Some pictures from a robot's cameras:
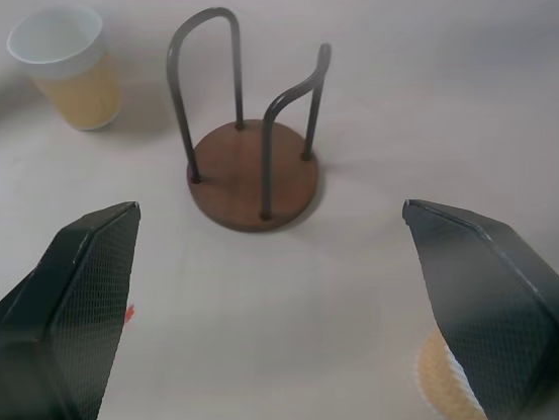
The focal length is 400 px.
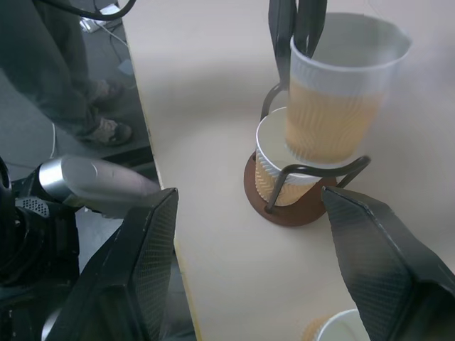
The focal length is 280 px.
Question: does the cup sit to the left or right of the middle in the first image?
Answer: left

